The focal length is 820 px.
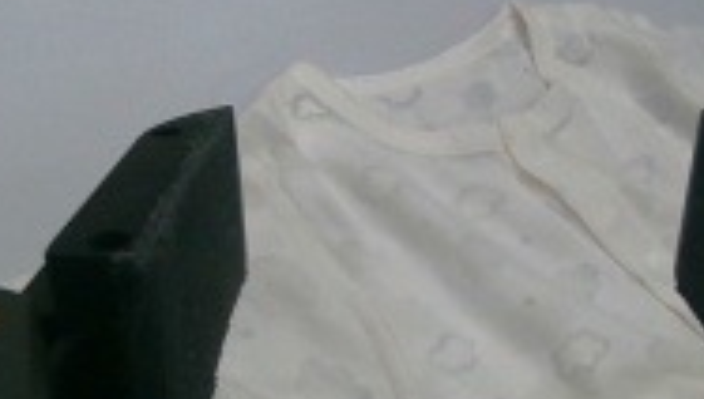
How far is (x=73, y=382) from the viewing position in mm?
81

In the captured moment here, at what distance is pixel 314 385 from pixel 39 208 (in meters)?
0.096

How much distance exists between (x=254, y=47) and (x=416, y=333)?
128 mm

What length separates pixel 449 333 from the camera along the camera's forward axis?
0.796 feet

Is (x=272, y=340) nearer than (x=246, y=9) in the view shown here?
Yes

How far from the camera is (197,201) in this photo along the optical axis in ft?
0.310

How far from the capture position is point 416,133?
0.291 metres

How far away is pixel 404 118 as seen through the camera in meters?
0.296

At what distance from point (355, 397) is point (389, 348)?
0.019 meters

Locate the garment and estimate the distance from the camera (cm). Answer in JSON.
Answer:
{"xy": [442, 363], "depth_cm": 23.6}

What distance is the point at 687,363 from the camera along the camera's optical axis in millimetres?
256

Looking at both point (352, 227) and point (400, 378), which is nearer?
point (400, 378)

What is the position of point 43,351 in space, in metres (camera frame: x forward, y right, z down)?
(0.076, -0.028, 0.014)

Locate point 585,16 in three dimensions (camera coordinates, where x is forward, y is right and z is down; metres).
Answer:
(0.353, 0.102, -0.079)

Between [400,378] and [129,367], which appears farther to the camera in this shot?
[400,378]

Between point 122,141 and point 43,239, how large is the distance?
4.3cm

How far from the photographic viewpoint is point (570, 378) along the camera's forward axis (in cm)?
24.2

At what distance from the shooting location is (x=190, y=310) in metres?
0.091
